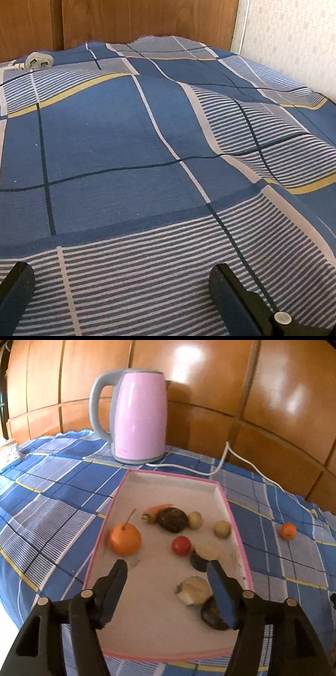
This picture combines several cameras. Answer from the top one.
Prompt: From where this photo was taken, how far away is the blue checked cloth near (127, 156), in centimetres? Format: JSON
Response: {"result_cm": 17.4}

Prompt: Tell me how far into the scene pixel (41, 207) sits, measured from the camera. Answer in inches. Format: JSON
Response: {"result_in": 5.0}

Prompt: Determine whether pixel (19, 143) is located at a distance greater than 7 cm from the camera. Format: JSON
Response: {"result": true}

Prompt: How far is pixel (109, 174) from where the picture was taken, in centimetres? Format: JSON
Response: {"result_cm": 15.8}

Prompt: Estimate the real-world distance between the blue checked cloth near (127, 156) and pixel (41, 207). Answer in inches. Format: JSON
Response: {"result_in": 2.8}

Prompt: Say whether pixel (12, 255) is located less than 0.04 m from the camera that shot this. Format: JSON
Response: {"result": false}

